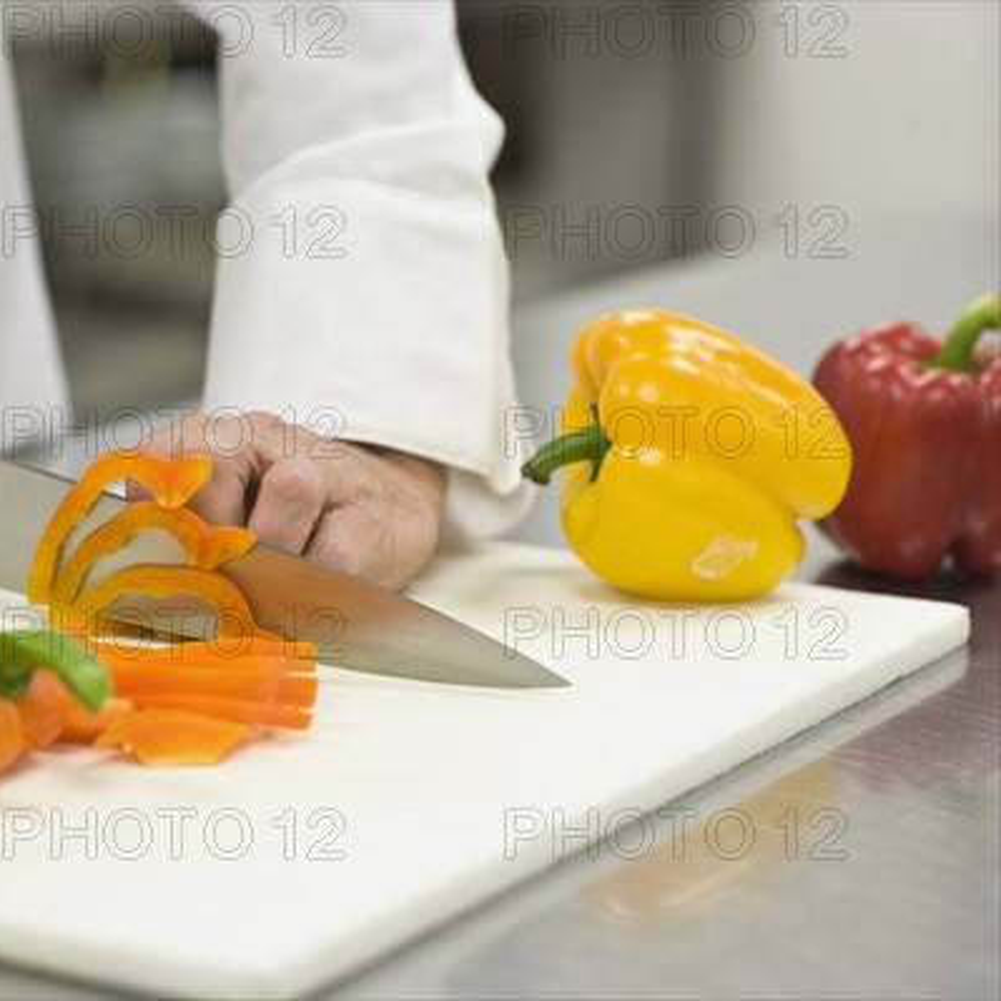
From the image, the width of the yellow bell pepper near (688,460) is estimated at 9.1 centimetres.
